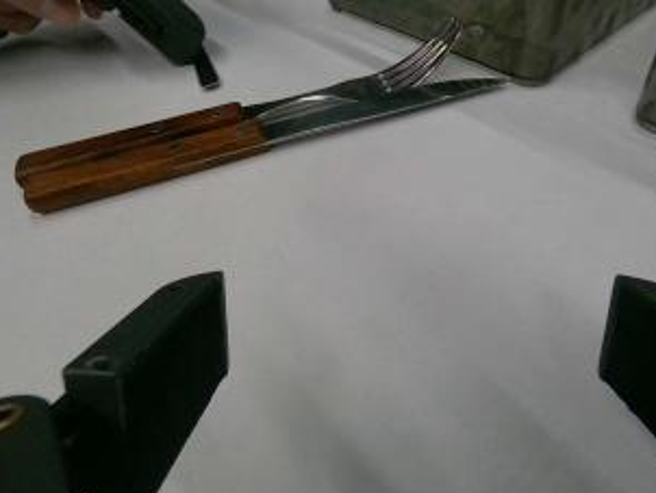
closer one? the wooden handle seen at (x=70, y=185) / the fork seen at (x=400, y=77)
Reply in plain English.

Between the wooden handle seen at (x=70, y=185) and the fork seen at (x=400, y=77), the one more in the foreground is the wooden handle.

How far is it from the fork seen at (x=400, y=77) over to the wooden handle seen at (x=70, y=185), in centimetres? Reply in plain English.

The 3D distance between the fork seen at (x=400, y=77) and the wooden handle seen at (x=70, y=185) comes to 14.7 centimetres.

